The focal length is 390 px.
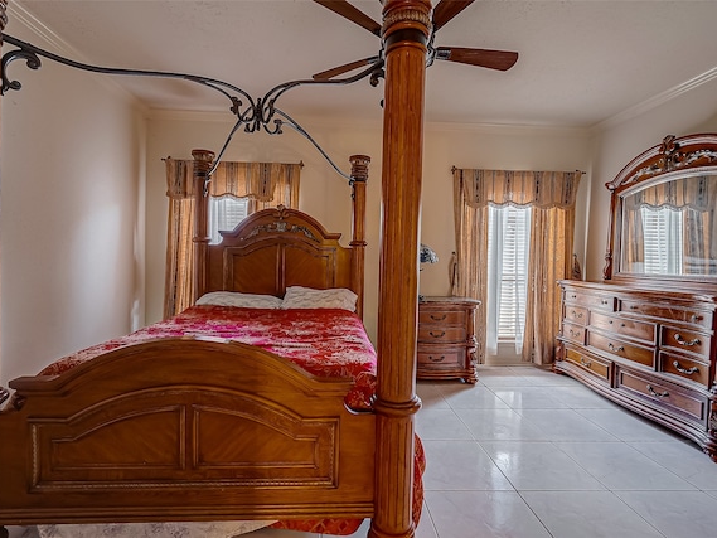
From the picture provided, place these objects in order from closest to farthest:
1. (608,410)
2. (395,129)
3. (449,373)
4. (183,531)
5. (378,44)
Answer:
(395,129) → (183,531) → (378,44) → (608,410) → (449,373)

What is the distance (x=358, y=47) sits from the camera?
113 inches

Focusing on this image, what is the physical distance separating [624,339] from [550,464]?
1.53 m

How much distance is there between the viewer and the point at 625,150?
419 cm

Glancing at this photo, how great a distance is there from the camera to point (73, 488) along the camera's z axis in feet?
4.15

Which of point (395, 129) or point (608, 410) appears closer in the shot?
point (395, 129)

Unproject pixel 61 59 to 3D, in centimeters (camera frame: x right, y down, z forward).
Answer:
(-111, -78, 142)

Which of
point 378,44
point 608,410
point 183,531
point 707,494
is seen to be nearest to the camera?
point 183,531

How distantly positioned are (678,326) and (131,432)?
3463 millimetres

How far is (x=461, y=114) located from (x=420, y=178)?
3.32 meters

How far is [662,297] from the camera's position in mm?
3007

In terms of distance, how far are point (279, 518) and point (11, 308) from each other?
2.27 metres

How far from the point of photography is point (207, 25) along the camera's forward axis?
8.49 ft

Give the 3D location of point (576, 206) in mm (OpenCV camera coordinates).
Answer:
(2548, -738, 4683)

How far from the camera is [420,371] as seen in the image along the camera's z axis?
401 centimetres

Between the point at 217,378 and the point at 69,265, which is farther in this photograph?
the point at 69,265

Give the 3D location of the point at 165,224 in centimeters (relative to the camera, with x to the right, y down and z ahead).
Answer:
(-213, -49, 423)

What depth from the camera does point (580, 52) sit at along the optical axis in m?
2.91

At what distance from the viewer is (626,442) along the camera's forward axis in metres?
2.80

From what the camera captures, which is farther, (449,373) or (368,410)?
(449,373)

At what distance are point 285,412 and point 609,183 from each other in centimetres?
418

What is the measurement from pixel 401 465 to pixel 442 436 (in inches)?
66.2

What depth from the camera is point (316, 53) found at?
296 cm
